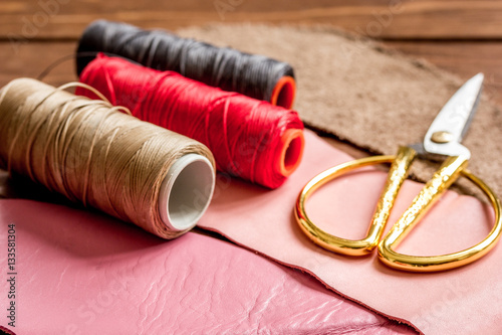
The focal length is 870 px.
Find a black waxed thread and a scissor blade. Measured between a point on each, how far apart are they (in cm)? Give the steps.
Black waxed thread: at (185, 58), depth ≈ 37.7 cm
Scissor blade: at (454, 120), depth ≈ 34.5 cm
Difference in the image plane ≈ 11.3 cm
Depth difference = 37.7 − 34.5 = 3.2 cm
Distance = √(difference in the image plane² + depth difference²) = √(11.3² + 3.2²) = 11.7 cm
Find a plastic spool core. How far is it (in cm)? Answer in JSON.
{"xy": [186, 191], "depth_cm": 32.2}
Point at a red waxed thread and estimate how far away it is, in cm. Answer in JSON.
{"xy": [207, 117], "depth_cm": 33.9}
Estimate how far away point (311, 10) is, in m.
0.486
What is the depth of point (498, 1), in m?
0.489
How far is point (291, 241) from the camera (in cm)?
31.2
